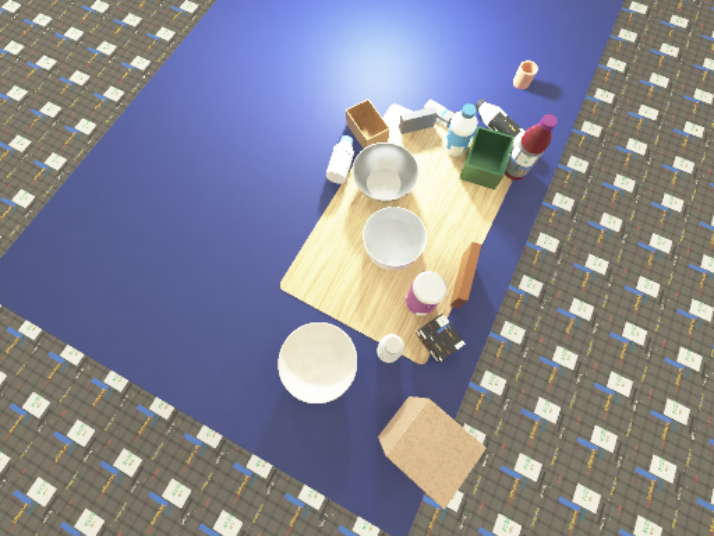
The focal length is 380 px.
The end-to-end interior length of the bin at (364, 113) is 9.8cm.
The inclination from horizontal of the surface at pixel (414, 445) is 0 deg.
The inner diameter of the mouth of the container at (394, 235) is 13.6cm.
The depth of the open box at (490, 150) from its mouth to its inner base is 5.6cm.
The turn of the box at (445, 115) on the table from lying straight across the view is 37 deg.
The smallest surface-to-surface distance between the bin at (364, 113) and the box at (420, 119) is 3.9cm.
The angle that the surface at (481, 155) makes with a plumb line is 90 deg.
